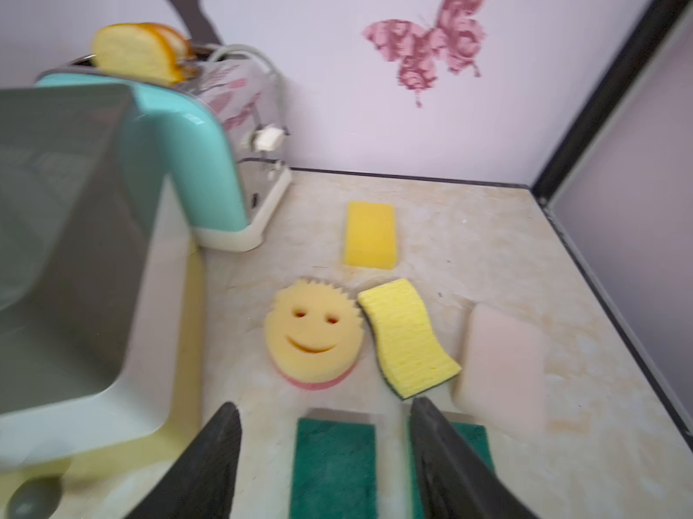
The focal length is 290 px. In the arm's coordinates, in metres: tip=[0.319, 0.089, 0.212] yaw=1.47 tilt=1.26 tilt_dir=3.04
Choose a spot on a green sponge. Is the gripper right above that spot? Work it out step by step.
Green sponge: pixel (333, 482)
Going straight down, the gripper lands at: (323, 503)
Offset right in the image: about 0.008 m
Offset up in the image: about 0.013 m
Image right, in the arm's axes = (cos(yaw), sin(yaw)) = (cos(1.47), sin(1.47)) = (0.101, 0.995)
Image up, in the arm's axes = (-sin(yaw), cos(yaw)) = (-0.995, 0.101)
Move = offset right * image right + offset up * image up = 0.008 * (0.101, 0.995) + 0.013 * (-0.995, 0.101) = (-0.012, 0.009) m
Target = tip + move = (0.319, 0.089) + (-0.012, 0.009) = (0.307, 0.098) m
Length of the move = sqrt((-0.012)^2 + 0.009^2) = 0.015 m
Lined up (within 0.02 m)? 0.015 < 0.02, so yes
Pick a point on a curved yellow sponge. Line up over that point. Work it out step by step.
Curved yellow sponge: pixel (414, 361)
Going straight down, the gripper lands at: (323, 503)
Offset right in the image: about 0.090 m
Offset up in the image: about 0.108 m
Image right, in the arm's axes = (cos(yaw), sin(yaw)) = (cos(1.47), sin(1.47)) = (0.101, 0.995)
Image up, in the arm's axes = (-sin(yaw), cos(yaw)) = (-0.995, 0.101)
Move = offset right * image right + offset up * image up = 0.090 * (0.101, 0.995) + 0.108 * (-0.995, 0.101) = (-0.098, 0.100) m
Target = tip + move = (0.319, 0.089) + (-0.098, 0.100) = (0.221, 0.189) m
Length of the move = sqrt((-0.098)^2 + 0.100^2) = 0.140 m
Lined up before moving (within 0.02 m)? 0.140 >= 0.02, so no
